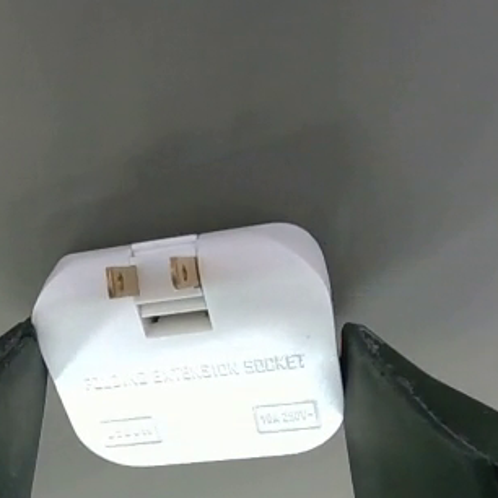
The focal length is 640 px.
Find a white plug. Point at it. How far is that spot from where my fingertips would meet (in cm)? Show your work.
Where the fingertips would meet: pixel (193, 340), depth ≈ 14.9 cm
White plug: pixel (189, 345), depth ≈ 13.3 cm
Ahead = object depth − fingertip depth = 13.3 − 14.9 = -1.6 cm
Right of the fingertips ≈ -0.1 cm
Down from the fingertips ≈ -0.1 cm
Total distance = √(ahead² + right² + down²) = √((-1.6)² + (-0.1)² + (-0.1)²) = 1.6 cm
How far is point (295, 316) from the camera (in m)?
0.13
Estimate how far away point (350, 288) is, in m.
0.15
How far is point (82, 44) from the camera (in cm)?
12.4
